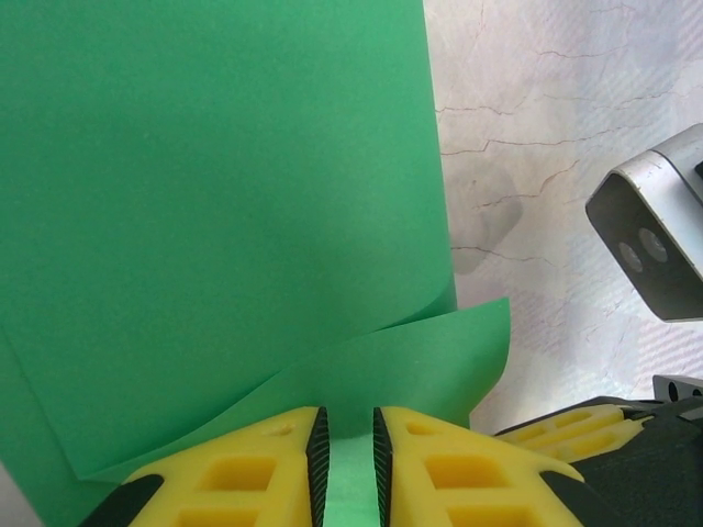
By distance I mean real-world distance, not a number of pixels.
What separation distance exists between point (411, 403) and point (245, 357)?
2.00 inches

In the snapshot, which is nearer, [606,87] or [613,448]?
[613,448]

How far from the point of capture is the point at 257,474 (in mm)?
70

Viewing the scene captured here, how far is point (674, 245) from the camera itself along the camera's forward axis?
0.100 m

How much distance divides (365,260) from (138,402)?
0.050 m

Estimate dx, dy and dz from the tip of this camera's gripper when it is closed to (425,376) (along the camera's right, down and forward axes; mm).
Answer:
(20, -6, 19)

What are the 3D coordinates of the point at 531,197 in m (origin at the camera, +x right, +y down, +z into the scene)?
(0.059, -0.022, 0.136)

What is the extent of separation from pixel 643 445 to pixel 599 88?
4.95 inches

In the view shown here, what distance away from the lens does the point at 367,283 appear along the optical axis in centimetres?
9.5

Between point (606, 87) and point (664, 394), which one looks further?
point (606, 87)

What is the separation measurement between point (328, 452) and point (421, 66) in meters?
0.089

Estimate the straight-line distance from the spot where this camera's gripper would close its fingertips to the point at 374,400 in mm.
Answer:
11

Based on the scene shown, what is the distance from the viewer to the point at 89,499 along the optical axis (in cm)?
6.7

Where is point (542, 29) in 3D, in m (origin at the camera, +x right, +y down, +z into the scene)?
(0.058, -0.069, 0.125)

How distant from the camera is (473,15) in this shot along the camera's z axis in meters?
0.105

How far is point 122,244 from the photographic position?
64mm

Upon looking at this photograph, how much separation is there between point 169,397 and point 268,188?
0.039 meters

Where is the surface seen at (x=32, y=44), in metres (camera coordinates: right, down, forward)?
(-0.039, -0.028, 0.053)

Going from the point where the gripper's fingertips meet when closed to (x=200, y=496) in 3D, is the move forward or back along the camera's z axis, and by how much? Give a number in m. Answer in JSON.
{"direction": "back", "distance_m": 0.035}

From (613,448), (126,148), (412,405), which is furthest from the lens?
(412,405)

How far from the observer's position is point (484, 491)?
0.189 ft

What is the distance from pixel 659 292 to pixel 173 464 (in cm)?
12.8

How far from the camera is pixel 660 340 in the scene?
0.874 ft

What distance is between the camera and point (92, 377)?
0.064 meters

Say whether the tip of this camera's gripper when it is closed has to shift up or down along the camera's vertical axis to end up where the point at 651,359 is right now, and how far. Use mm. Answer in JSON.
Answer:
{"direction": "down", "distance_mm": 23}

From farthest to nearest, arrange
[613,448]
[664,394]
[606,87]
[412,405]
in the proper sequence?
[606,87] > [664,394] > [412,405] > [613,448]

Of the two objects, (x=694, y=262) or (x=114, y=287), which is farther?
(x=694, y=262)
